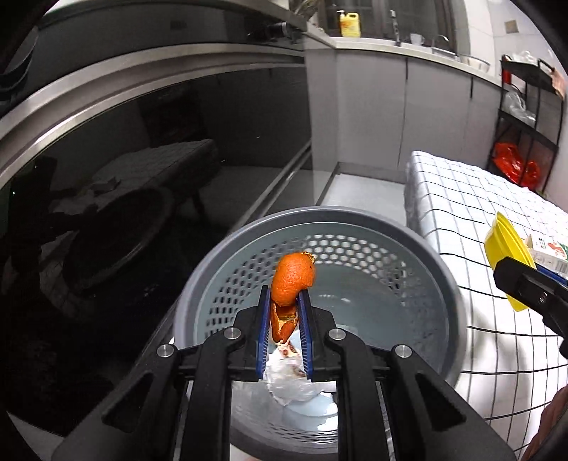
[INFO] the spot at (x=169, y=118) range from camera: 19.3 cm
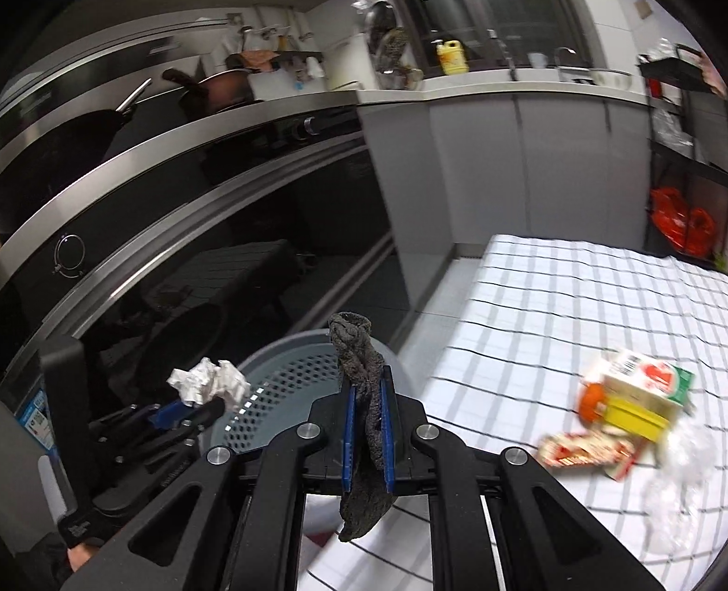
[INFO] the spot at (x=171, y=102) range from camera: 43.8 cm
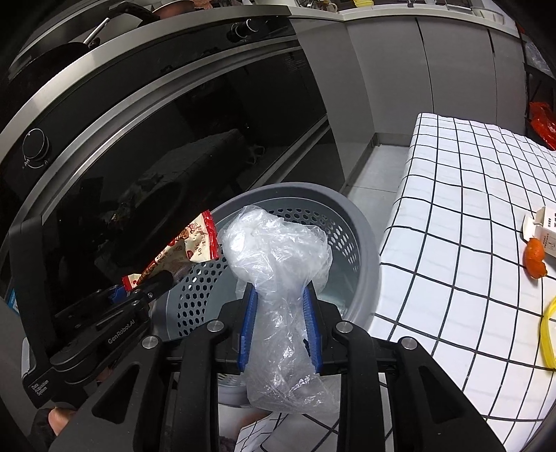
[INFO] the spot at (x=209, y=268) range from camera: 32.0 cm
